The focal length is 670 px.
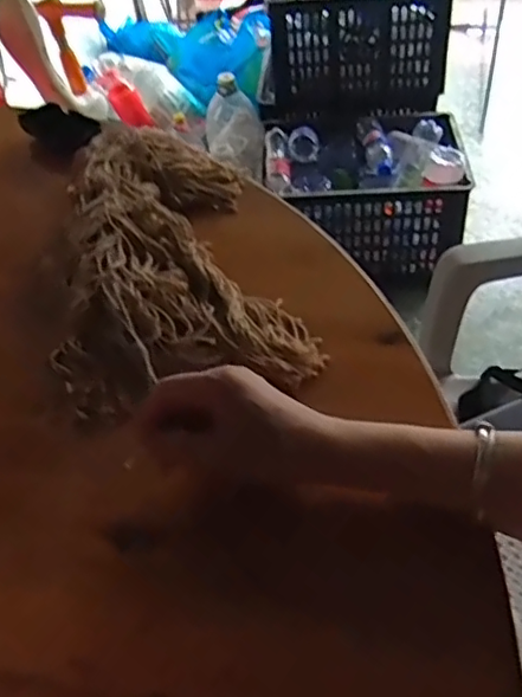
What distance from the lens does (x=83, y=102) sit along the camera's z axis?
57.86 inches

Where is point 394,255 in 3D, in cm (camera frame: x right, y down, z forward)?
(33.1, -23.1, 164.1)

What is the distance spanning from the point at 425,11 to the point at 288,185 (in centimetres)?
51.7

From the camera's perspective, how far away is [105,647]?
0.38 metres

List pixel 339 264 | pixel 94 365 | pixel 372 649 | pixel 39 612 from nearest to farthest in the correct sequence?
1. pixel 372 649
2. pixel 39 612
3. pixel 94 365
4. pixel 339 264

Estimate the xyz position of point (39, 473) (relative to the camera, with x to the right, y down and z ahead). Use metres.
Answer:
(-0.157, 0.089, 0.479)

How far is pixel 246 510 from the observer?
39.4cm

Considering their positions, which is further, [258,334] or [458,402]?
[458,402]

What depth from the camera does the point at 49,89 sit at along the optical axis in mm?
1392

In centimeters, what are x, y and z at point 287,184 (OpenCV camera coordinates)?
(6.1, -38.3, 155.6)

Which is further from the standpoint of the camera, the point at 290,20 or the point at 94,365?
the point at 290,20

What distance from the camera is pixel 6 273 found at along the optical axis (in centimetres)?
81.0

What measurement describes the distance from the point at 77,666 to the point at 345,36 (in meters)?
1.57

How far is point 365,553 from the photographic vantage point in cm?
37.8

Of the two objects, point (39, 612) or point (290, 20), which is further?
point (290, 20)

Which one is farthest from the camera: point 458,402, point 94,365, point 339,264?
point 458,402

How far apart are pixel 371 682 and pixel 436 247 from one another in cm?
137.0

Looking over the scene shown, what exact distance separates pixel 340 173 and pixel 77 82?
0.63 meters

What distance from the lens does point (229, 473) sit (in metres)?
0.40

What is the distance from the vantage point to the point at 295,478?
39.1 cm

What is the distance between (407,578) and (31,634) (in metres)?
0.22

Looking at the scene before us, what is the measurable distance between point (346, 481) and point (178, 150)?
1.388 ft

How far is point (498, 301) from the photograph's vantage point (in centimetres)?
160.8
